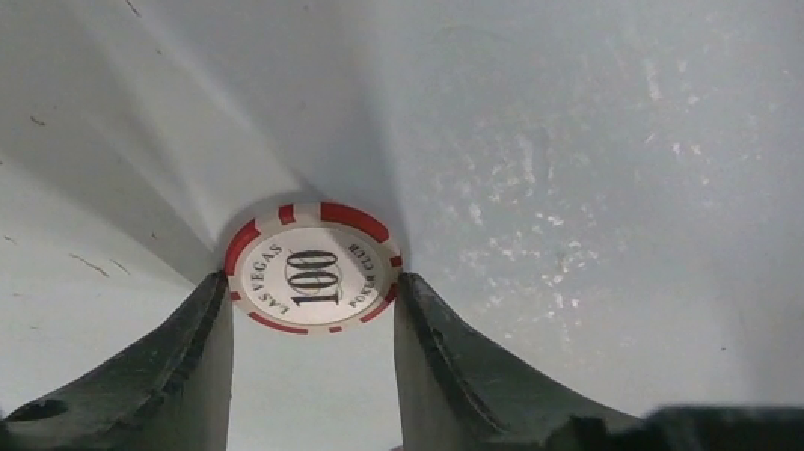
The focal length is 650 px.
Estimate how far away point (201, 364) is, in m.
0.097
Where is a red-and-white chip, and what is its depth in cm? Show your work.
Position in the image: (314, 255)
Edge pixels: (227, 273), (400, 263)
Apparent size = sqrt((400 - 227)**2 + (273 - 263)**2) = 173 px
True size ~ 3.8 cm
Depth = focal length * true size / apparent size = 650 * 3.8 / 173 = 14.3 cm
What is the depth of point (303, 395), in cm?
18.0
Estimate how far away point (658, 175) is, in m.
0.132
